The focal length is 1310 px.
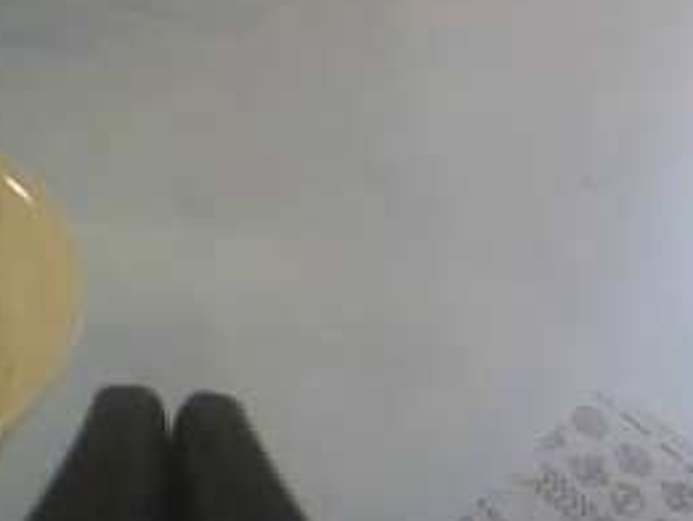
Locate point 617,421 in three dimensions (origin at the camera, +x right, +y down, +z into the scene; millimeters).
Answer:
(72, 43, 374)

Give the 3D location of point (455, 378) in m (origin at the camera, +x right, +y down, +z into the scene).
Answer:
(0.029, 0.032, 0.373)

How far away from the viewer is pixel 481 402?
368 millimetres

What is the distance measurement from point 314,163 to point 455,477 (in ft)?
0.42

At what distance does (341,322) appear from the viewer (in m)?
0.38

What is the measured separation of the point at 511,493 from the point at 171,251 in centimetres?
11.8

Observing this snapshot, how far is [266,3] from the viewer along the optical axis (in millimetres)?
506

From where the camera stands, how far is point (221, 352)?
364mm

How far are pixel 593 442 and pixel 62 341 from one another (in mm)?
158

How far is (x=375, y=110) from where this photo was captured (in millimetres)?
463

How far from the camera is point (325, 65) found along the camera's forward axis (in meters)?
0.48

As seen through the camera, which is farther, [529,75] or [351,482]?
[529,75]

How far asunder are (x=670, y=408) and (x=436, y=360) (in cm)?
6.4

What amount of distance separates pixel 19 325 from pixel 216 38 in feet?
0.66

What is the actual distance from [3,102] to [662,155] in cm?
22.7

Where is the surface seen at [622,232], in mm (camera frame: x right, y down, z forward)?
(87, -10, 435)

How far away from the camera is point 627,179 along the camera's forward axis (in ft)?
1.50

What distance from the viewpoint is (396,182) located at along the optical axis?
43.4 cm

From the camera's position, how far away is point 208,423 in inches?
4.31
